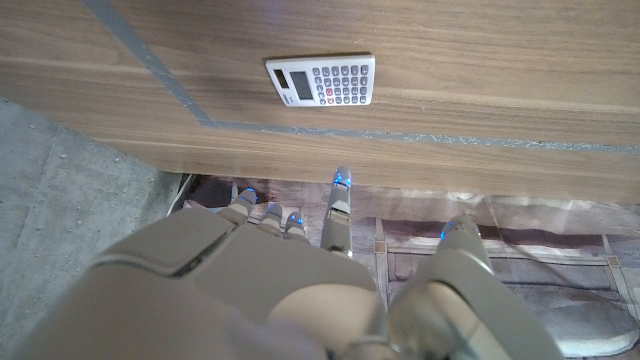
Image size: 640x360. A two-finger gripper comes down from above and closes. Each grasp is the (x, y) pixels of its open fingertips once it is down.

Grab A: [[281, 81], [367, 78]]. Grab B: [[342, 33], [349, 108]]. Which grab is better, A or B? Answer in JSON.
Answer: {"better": "B", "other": "too_narrow"}

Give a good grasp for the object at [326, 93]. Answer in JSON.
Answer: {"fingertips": [[300, 36], [335, 108]]}

